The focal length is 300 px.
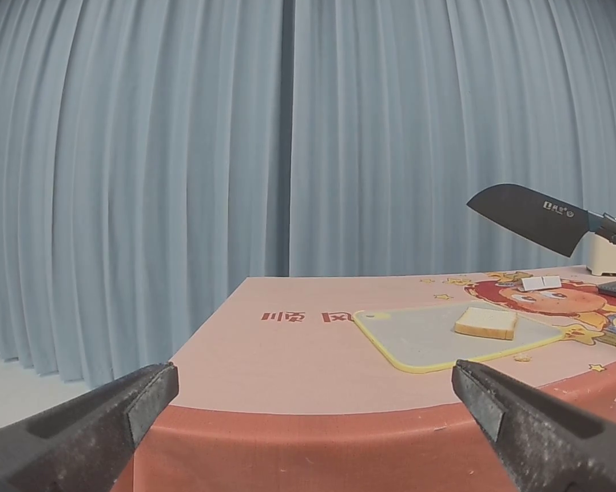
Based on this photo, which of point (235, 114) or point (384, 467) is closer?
point (384, 467)

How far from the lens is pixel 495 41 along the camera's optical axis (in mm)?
1176

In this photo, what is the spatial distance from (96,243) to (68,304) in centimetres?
40.0

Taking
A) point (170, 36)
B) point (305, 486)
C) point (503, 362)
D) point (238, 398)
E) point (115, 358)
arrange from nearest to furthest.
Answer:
point (305, 486) < point (238, 398) < point (503, 362) < point (170, 36) < point (115, 358)

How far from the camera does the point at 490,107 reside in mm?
1215

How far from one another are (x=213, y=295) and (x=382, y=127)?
105.4cm

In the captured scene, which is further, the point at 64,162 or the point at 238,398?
the point at 64,162

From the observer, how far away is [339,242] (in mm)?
1251

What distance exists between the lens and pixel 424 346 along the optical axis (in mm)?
329

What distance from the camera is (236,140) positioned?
47.64 inches

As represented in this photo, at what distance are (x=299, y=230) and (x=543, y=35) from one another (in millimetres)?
1786

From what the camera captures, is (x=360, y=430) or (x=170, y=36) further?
(x=170, y=36)

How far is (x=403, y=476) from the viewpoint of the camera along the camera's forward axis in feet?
0.604

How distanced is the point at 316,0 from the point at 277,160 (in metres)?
0.857

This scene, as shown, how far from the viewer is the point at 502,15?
3.801 ft

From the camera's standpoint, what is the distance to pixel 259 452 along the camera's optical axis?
184 millimetres

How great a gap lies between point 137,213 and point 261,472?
4.387ft

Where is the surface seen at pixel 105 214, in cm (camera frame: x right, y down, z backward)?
(-96.4, -13.6, -123.2)

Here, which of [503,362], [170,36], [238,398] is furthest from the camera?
[170,36]

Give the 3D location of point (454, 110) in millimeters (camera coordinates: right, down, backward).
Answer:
(693, -630, -1217)

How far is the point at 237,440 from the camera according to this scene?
0.186 m

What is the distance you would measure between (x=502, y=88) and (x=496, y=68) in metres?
0.114

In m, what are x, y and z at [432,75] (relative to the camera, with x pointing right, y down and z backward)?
(0.597, -0.802, -1.203)
